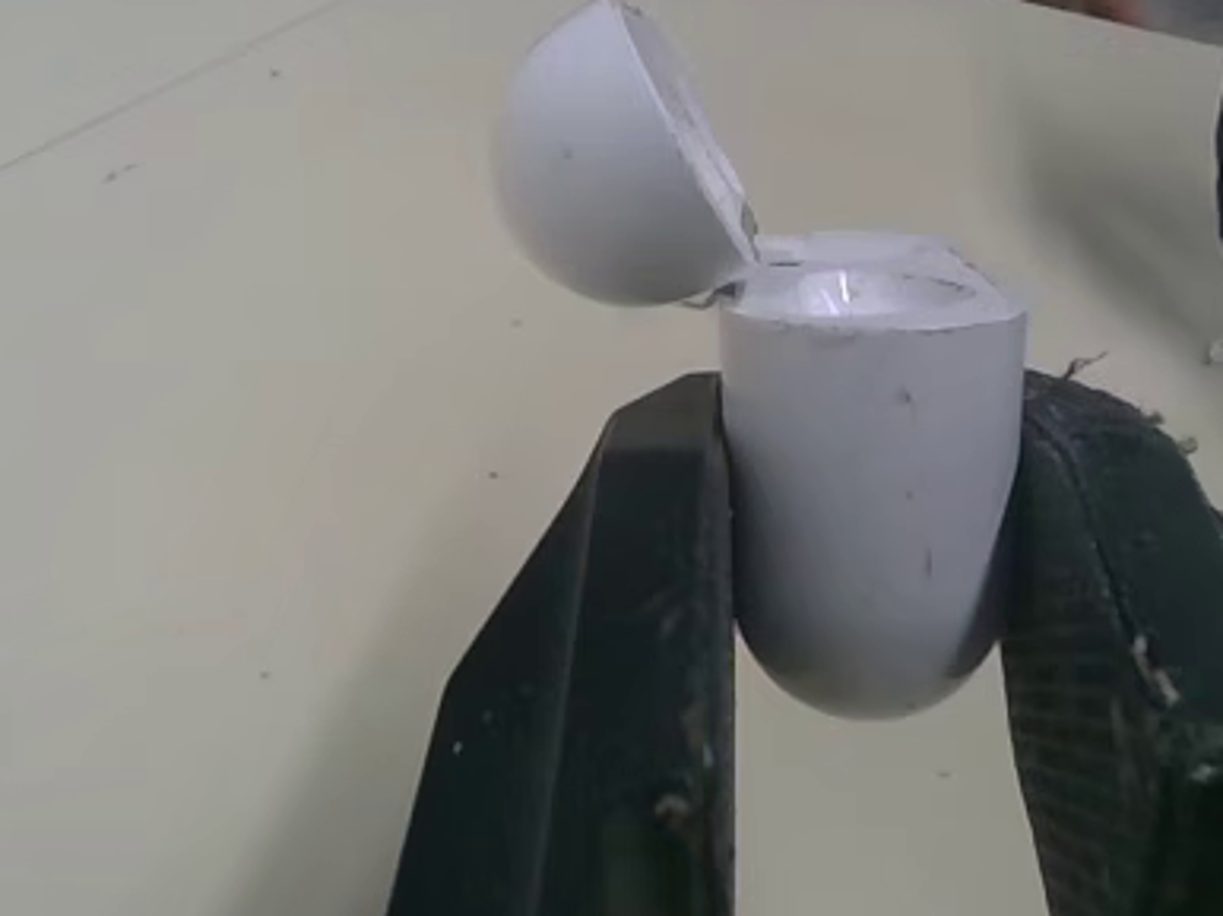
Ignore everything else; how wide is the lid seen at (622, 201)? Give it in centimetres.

It's about 1.5 centimetres across.

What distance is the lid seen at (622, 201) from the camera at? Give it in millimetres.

Its depth is about 81 millimetres.

